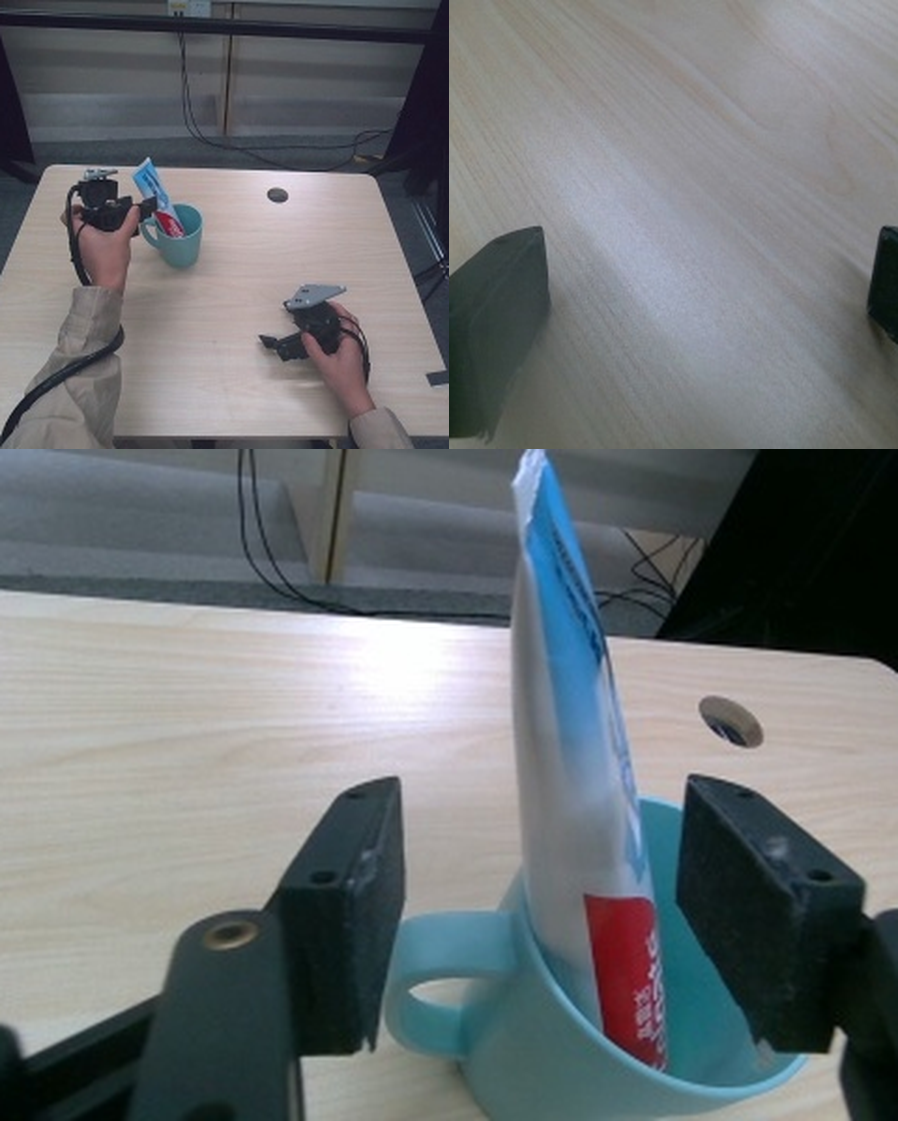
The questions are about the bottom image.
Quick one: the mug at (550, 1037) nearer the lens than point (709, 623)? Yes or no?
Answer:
yes
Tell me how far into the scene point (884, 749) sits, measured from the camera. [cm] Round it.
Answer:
About 44 centimetres from the camera.
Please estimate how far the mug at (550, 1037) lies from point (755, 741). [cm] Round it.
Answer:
approx 33 centimetres
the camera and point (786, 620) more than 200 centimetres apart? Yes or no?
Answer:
no
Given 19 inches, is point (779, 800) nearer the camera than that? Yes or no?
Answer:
yes
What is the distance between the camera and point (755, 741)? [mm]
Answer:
About 405 millimetres.
